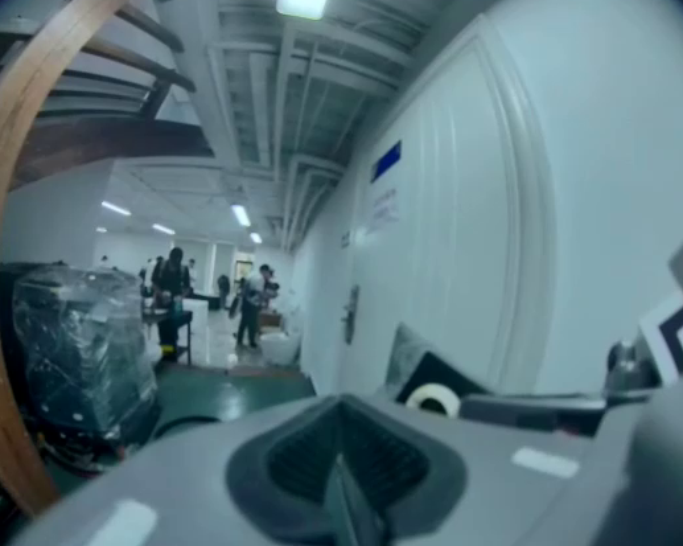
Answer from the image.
Query: The spot at pixel (493, 352) further away than the spot at pixel (325, 117)?
[a] No
[b] Yes
Result: [a]
Query: Next: the spot at pixel (231, 390) or the spot at pixel (518, 312), which is closer to the camera?
[a] the spot at pixel (518, 312)
[b] the spot at pixel (231, 390)
Result: [a]
Query: Of the two, the spot at pixel (489, 189) and the spot at pixel (284, 269), which is closest to the camera?
[a] the spot at pixel (489, 189)
[b] the spot at pixel (284, 269)
Result: [a]
Query: 8 feet: is the spot at pixel (223, 381) farther than that from the camera?
[a] No
[b] Yes
Result: [a]
Query: What's the 3D distance the spot at pixel (284, 269) to the spot at pixel (493, 352)?
[a] 9 feet
[b] 30 feet
[c] 16 feet
Result: [c]
